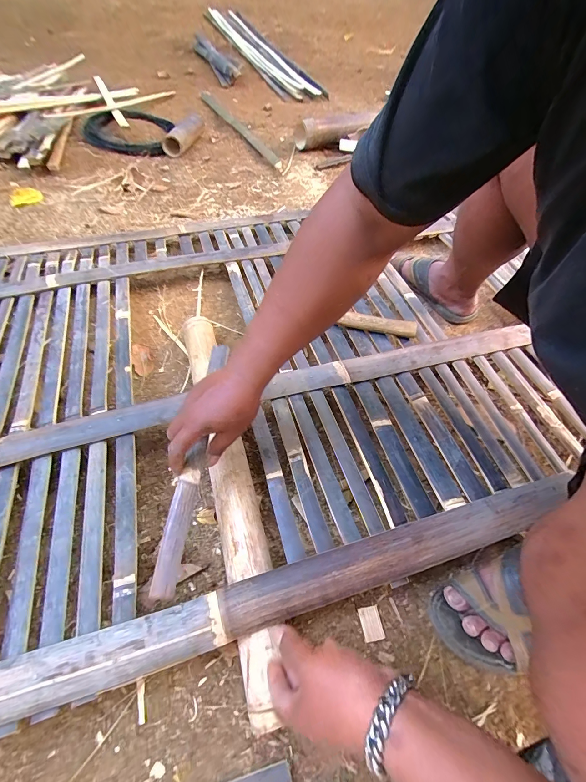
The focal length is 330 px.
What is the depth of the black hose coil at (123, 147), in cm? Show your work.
Endpoints: (81, 132), (165, 153)
Actual size: about 30.8 cm
Size in pixels = sqrt((165 - 81)^2 + (153 - 132)^2) = 87 px
Depth = focal length * actual size / size in pixels = 330 * 30.8 / 87 = 116.8 cm
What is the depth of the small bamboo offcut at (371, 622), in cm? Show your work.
Endpoints: (367, 606), (376, 642)
Actual size: about 4.7 cm
Size in pixels = sqrt((376 - 367)^2 + (642 - 606)^2) = 37 px
Depth = focal length * actual size / size in pixels = 330 * 4.7 / 37 = 41.9 cm
